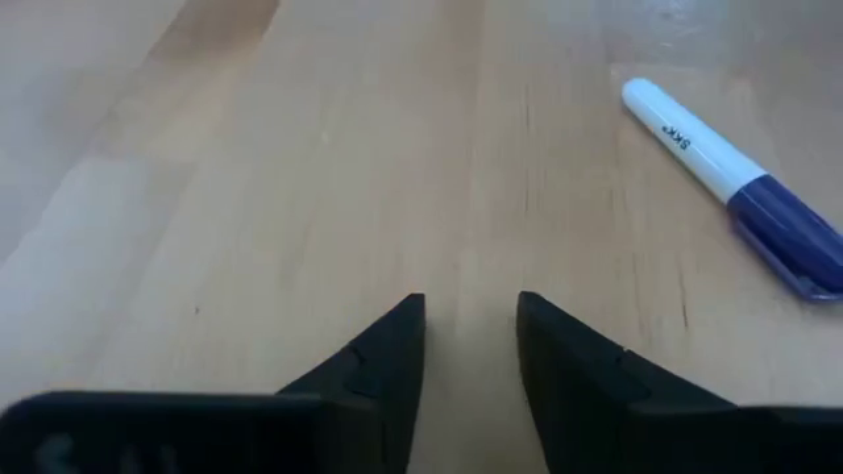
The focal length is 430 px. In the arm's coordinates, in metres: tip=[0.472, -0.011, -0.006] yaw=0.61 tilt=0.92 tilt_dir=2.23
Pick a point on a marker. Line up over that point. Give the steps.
Marker: pixel (783, 229)
Where the gripper would land: (464, 316)
Error right in the picture ~ 0.080 m
Error up in the picture ~ 0.015 m
Picture right, in the arm's axes = (cos(yaw), sin(yaw)) = (cos(0.61), sin(0.61)) = (0.820, 0.573)
Picture up, in the arm's axes = (-sin(yaw), cos(yaw)) = (-0.573, 0.820)
Move = error right * picture right + error up * picture up = 0.080 * (0.820, 0.573) + 0.015 * (-0.573, 0.820) = (0.057, 0.058) m
New position = tip + move = (0.472, -0.011) + (0.057, 0.058) = (0.529, 0.047) m
Length of the move = sqrt(0.057**2 + 0.058**2) = 0.081 m
Already lined up (within 0.02 m)? 0.081 >= 0.02, so no
